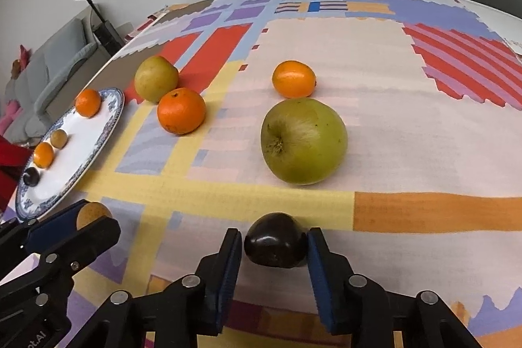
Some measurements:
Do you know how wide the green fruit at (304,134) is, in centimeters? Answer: ~4.7 cm.
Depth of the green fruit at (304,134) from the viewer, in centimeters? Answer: ~11.7 cm.
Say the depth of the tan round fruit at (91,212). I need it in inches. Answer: ~4.5 in.
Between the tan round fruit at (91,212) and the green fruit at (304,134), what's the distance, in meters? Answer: ~0.128 m.
